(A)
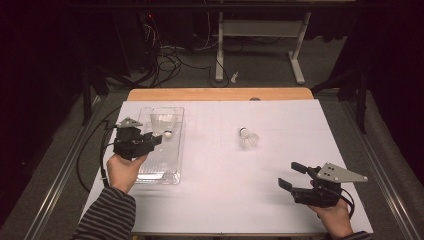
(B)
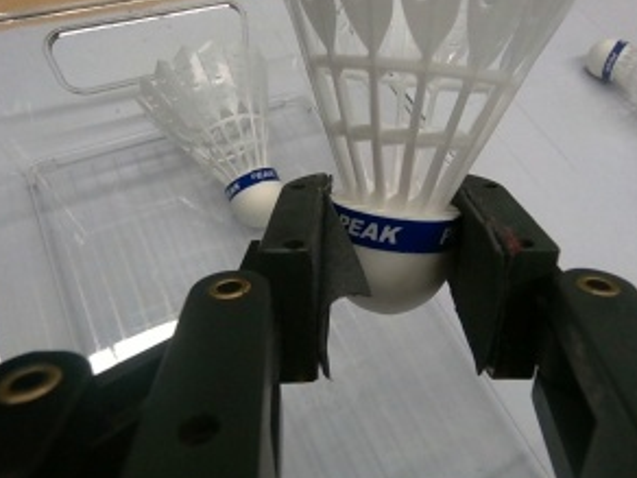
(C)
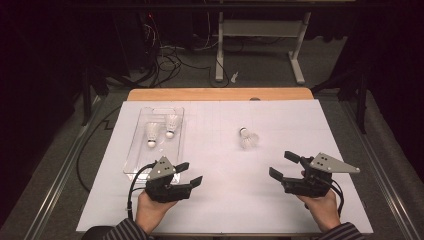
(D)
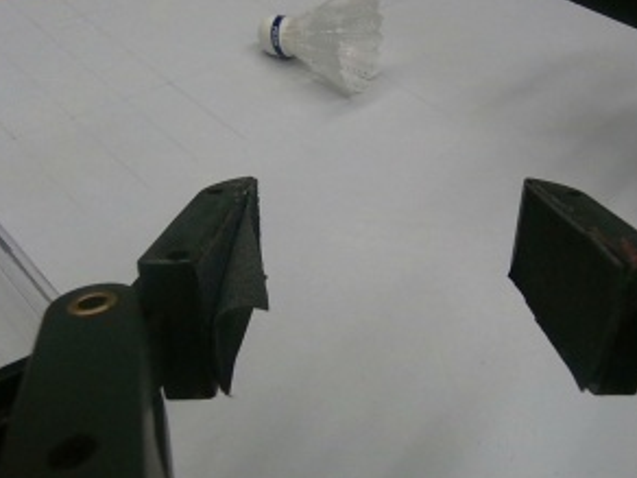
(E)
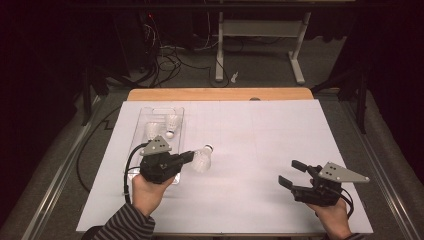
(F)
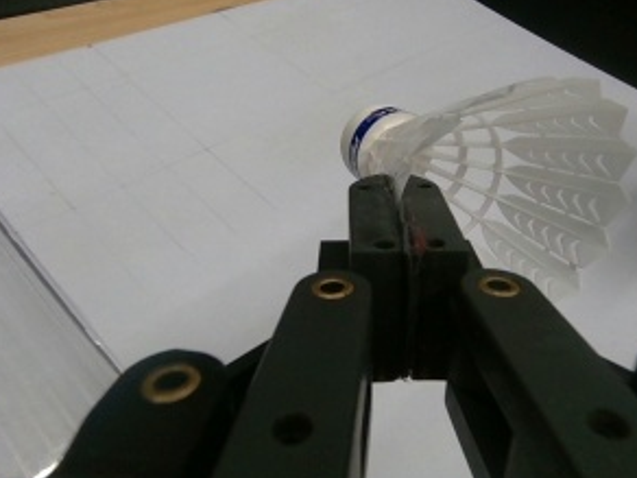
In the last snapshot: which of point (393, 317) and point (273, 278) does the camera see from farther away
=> point (273, 278)
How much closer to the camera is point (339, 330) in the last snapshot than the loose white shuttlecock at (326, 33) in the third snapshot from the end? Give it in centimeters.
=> 29.5 cm
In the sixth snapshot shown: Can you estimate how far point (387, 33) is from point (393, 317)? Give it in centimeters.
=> approx. 43.5 cm
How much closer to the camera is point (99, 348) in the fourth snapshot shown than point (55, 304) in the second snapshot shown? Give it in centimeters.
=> 14.7 cm
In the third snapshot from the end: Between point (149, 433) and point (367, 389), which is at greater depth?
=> point (367, 389)
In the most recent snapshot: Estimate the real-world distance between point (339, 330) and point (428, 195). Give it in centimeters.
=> approx. 5.2 cm
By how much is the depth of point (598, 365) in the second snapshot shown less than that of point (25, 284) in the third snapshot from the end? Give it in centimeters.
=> 20.9 cm
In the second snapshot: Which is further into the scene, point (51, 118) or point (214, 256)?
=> point (51, 118)
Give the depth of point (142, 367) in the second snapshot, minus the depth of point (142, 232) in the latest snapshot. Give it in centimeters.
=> -21.0 cm
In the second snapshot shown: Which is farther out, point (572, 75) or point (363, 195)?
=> point (572, 75)
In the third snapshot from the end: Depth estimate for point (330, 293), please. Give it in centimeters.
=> approx. 26.3 cm
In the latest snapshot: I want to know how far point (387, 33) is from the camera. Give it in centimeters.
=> approx. 46.0 cm
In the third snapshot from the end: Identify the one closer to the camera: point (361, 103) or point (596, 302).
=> point (596, 302)
